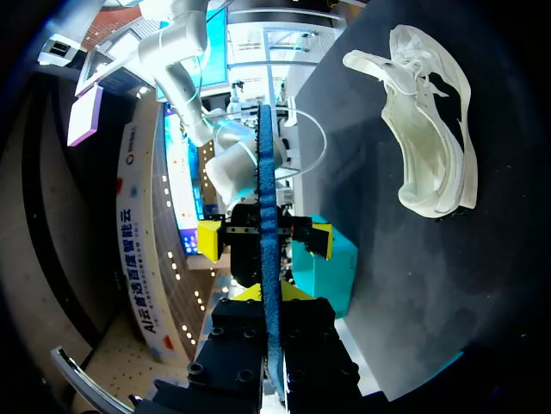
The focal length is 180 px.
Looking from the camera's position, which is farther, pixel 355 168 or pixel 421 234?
pixel 355 168

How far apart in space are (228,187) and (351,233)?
384 millimetres

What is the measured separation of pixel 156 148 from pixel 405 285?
23.974ft

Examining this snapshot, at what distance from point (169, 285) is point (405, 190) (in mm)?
7367

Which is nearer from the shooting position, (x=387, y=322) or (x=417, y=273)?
(x=417, y=273)

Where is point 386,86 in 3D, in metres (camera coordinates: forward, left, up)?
(0.155, -0.141, 0.155)

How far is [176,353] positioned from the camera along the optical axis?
14.747ft

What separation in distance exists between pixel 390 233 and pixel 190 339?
8322 mm

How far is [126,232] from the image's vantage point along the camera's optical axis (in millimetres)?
4862

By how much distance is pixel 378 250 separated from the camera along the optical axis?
15.12 inches

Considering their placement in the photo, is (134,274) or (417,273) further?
(134,274)

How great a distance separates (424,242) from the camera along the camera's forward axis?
234 mm

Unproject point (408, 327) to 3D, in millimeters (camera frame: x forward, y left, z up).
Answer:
(241, -279, -240)

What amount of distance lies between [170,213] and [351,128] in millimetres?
7496

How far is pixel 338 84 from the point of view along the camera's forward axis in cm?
43.6

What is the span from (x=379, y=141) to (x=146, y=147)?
6388 millimetres

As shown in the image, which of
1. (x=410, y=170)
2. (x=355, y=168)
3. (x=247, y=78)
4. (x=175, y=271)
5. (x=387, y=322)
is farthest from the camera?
(x=175, y=271)

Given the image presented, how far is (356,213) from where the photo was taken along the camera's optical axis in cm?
48.3

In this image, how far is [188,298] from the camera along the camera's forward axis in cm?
658.2

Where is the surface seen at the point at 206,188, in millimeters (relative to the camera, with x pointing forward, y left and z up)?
(6753, 2653, 890)

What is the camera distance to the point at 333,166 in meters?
0.602

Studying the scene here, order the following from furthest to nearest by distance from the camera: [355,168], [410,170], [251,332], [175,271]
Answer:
[175,271], [355,168], [410,170], [251,332]

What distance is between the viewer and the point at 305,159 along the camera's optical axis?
946 millimetres
